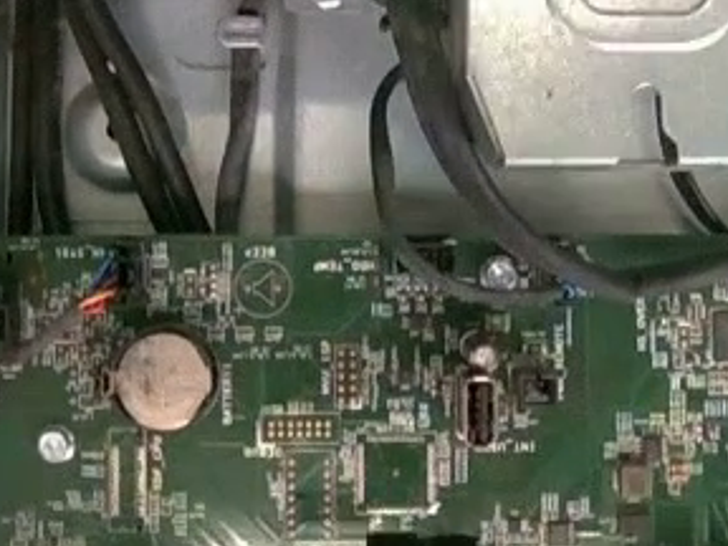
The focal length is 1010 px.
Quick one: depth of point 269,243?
Maybe 216 millimeters.

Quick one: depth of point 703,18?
Maybe 133 millimeters.

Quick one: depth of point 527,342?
Maybe 218 millimeters.

